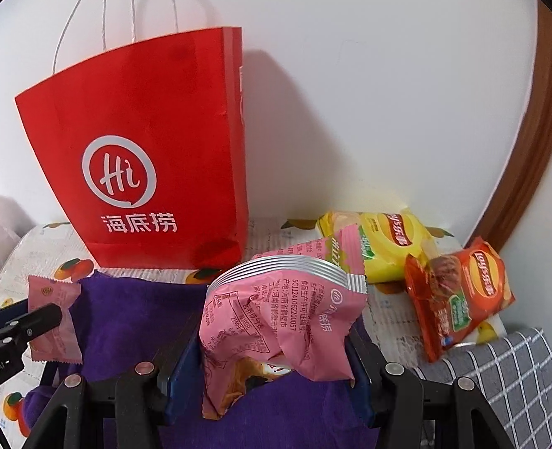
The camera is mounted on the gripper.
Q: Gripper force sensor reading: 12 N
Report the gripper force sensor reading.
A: 12 N
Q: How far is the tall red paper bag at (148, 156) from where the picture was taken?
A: From the lens, the tall red paper bag at (148, 156) is about 20 centimetres away.
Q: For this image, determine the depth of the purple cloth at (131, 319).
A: The purple cloth at (131, 319) sits 24 centimetres from the camera.
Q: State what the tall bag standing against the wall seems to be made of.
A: It seems to be made of stiff, slightly glossy paper.
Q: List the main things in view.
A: A red paper bag, two pink packets, a yellow packet, an orange-red packet, purple cloth, a patterned grey fabric and black gripper parts are in view.
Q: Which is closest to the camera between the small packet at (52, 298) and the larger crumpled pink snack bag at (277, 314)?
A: Between the small packet at (52, 298) and the larger crumpled pink snack bag at (277, 314), the lens is nearest to the larger crumpled pink snack bag.
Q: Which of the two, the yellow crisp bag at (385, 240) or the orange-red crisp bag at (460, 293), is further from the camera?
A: In terms of distance to the camera, between the yellow crisp bag at (385, 240) and the orange-red crisp bag at (460, 293) the larger belongs to the yellow crisp bag.
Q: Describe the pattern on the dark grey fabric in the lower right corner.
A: It has pale lines crossing to form a diamond lattice.
